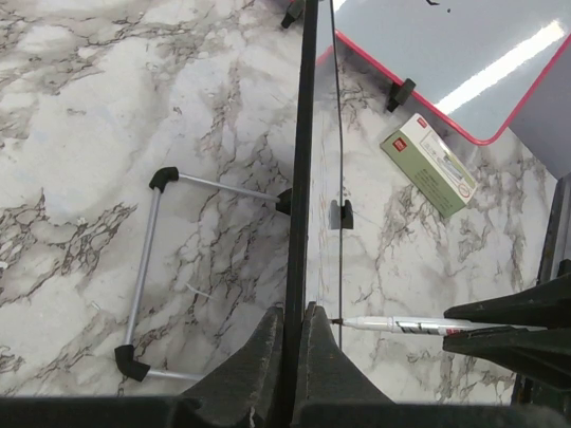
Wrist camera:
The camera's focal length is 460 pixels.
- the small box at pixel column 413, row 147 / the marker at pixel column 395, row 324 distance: 27.9 centimeters
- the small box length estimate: 10.7 centimeters
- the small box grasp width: 5.3 centimeters
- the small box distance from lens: 48.8 centimeters
